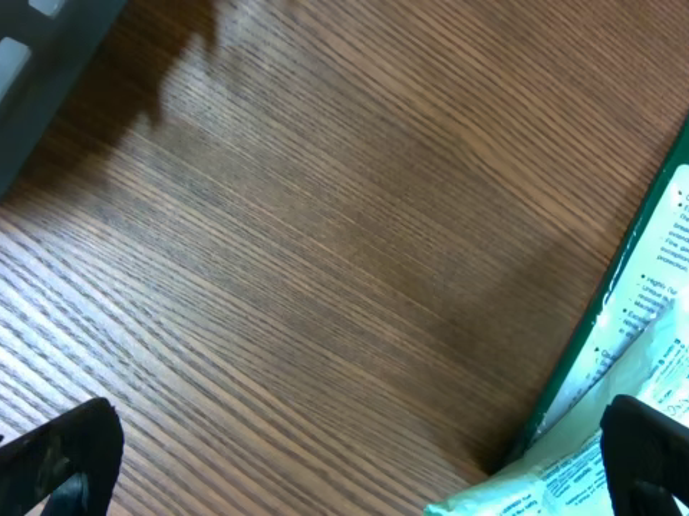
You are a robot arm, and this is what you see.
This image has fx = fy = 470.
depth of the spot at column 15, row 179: 183 millimetres
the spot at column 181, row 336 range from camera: 189 millimetres
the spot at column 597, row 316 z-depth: 179 millimetres
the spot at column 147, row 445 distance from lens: 193 millimetres
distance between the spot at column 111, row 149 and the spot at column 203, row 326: 77 millimetres
